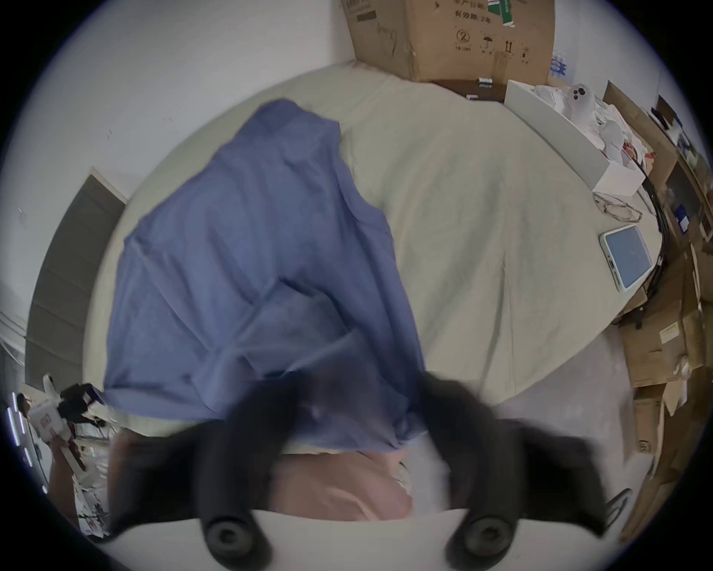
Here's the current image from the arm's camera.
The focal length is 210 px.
Q1. Which of the surface at 194,264 and the surface at 233,145 is at the front, depth-wise?
A1. the surface at 194,264

Q2. distance camera the surface at 368,210
A2. about 7.8 inches

Q3. What's the range from the camera to the surface at 485,127?
A3. about 9.2 inches

Q4. How far from the camera would you say the surface at 473,146 is?
A4. about 8.6 inches

